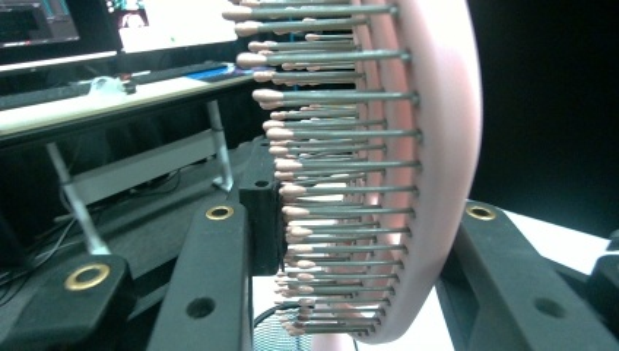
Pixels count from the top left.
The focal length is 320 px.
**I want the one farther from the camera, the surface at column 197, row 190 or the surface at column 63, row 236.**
surface at column 197, row 190

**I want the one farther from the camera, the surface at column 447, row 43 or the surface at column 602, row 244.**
surface at column 602, row 244

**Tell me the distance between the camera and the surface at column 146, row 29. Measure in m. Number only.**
1.42

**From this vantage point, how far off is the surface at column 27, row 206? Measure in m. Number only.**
1.45

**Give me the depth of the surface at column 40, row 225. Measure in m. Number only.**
1.54

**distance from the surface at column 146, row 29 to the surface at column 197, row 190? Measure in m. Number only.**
0.95

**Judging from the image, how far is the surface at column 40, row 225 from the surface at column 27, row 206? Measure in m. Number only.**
0.14

